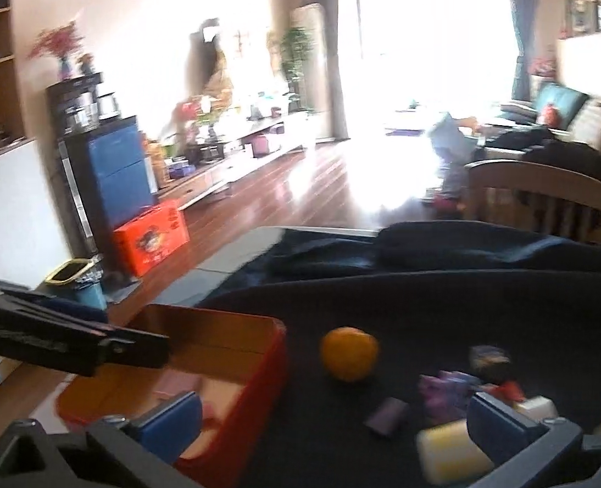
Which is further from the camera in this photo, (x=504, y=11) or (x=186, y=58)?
(x=504, y=11)

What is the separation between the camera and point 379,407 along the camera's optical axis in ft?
1.176

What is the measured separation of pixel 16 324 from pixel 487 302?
45.0cm

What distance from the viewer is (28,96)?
6.104ft

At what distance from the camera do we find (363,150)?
14.575 ft

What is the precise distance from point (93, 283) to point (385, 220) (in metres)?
1.859

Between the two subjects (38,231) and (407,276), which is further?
(38,231)

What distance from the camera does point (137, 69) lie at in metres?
2.620

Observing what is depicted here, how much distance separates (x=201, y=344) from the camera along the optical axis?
0.452 meters

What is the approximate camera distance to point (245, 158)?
3568mm

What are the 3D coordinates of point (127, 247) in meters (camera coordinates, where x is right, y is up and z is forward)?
(-0.989, 0.002, 2.211)

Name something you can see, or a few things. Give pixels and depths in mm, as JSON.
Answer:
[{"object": "bottle", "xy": [450, 450], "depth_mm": 253}]

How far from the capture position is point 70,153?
6.702ft

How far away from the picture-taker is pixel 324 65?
4.489 metres

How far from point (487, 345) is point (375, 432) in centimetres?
17.1

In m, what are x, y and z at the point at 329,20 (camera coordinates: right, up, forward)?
(0.283, 2.661, 4.322)

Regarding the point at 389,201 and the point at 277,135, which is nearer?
the point at 389,201

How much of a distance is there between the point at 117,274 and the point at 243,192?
156.1 centimetres
